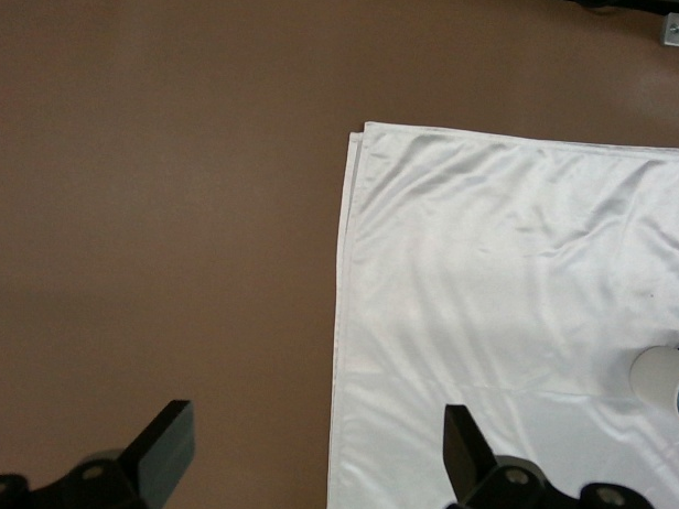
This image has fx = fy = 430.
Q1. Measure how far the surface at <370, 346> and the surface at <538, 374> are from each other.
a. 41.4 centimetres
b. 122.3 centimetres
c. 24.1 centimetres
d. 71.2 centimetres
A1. c. 24.1 centimetres

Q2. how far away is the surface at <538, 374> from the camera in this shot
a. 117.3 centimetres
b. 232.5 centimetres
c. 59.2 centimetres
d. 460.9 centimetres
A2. c. 59.2 centimetres

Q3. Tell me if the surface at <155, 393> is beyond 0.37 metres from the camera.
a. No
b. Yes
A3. b. Yes

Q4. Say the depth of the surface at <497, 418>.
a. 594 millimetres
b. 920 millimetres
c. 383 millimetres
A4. a. 594 millimetres

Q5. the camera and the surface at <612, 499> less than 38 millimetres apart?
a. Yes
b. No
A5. b. No

